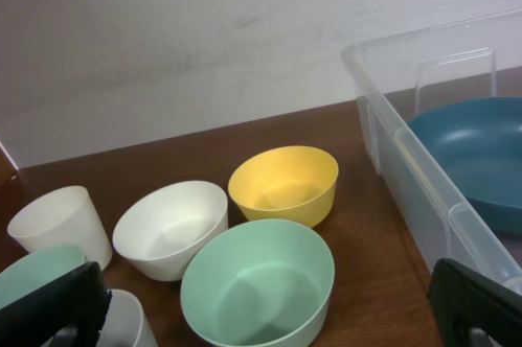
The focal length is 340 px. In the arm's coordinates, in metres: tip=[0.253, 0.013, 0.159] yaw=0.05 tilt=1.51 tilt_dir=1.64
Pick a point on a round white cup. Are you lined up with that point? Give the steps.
Round white cup: at (174, 221)
Where the gripper would land, going straight down: below the image
Gap right in the image ~ -0.149 m
Gap up in the image ~ 0.239 m
Image right, in the arm's axes = (cos(yaw), sin(yaw)) = (cos(0.05), sin(0.05)) = (0.999, 0.050)
Image up, in the arm's axes = (-sin(yaw), cos(yaw)) = (-0.050, 0.999)
Move = gap right * image right + gap up * image up = -0.149 * (0.999, 0.050) + 0.239 * (-0.050, 0.999) = (-0.161, 0.231) m
Target = tip + move = (0.253, 0.013) + (-0.161, 0.231) = (0.092, 0.244) m
Distance to move = sqrt((-0.161)**2 + 0.231**2) = 0.282 m
Lined up (within 0.02 m)? 0.282 >= 0.02, so no
